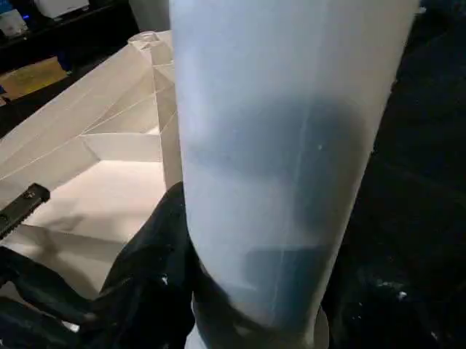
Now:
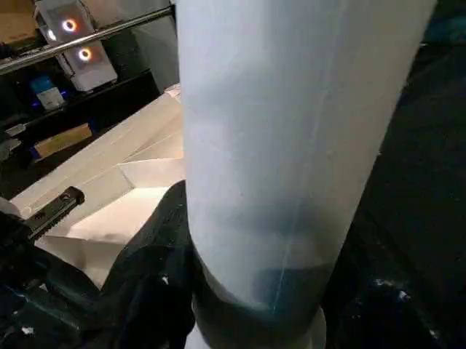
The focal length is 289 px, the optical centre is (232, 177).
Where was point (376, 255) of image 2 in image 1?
on the gripper
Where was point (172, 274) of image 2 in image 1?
on the gripper
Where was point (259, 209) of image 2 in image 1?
out of view
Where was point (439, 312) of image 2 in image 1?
on the gripper
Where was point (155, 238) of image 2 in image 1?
on the gripper
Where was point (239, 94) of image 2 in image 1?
out of view
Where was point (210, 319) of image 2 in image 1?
on the gripper
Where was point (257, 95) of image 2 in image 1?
out of view
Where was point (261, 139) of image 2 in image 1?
out of view
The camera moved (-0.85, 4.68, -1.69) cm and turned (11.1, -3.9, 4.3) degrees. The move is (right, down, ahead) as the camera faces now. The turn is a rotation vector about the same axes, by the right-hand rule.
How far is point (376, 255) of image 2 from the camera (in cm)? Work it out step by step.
In image 1: it moves with the camera, so can't triangulate
Depth: about 6.5 cm
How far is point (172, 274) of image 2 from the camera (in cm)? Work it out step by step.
In image 1: it moves with the camera, so can't triangulate
Depth: about 6.3 cm
